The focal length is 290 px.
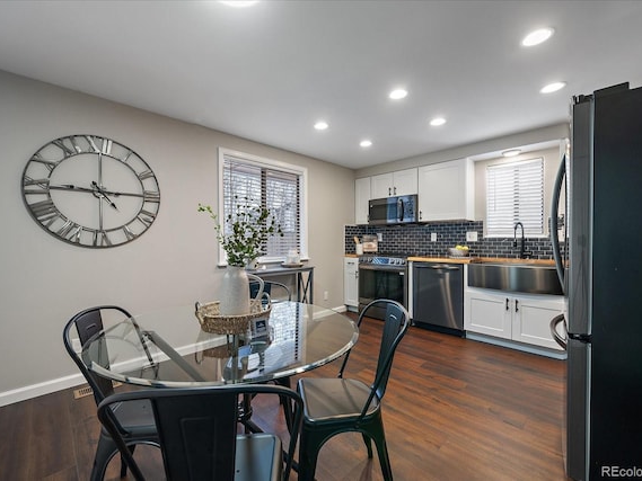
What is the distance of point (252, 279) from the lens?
2835 mm

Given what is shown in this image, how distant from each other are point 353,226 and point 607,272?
3.91 metres

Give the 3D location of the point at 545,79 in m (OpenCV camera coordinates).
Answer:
(1.72, -1.24, 2.28)

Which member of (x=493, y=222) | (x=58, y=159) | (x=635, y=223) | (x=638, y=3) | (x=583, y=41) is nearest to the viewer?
(x=635, y=223)

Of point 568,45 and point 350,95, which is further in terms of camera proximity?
point 350,95

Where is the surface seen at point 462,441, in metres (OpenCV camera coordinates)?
(0.84, 1.20, 1.76)

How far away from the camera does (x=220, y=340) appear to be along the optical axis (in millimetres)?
1572

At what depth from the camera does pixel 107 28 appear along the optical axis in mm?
1654

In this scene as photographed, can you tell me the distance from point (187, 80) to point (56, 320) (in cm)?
218

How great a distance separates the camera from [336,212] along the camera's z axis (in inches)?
188

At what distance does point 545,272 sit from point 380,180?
251 centimetres

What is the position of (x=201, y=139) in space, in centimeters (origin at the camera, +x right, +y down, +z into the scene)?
(-131, -111, 314)

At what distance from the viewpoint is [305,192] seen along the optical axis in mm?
4276

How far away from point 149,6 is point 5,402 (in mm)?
2849

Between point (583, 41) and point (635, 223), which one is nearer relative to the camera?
point (635, 223)

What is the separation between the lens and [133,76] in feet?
7.04

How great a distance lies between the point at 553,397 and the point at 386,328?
5.79 ft

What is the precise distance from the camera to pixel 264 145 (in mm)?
3761

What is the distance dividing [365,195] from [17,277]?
167 inches

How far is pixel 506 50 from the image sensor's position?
1.92 m

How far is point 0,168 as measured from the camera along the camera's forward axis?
81.1 inches

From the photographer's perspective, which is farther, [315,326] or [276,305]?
[276,305]

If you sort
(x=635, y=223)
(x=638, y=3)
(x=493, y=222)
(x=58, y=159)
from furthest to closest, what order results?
(x=493, y=222), (x=58, y=159), (x=638, y=3), (x=635, y=223)
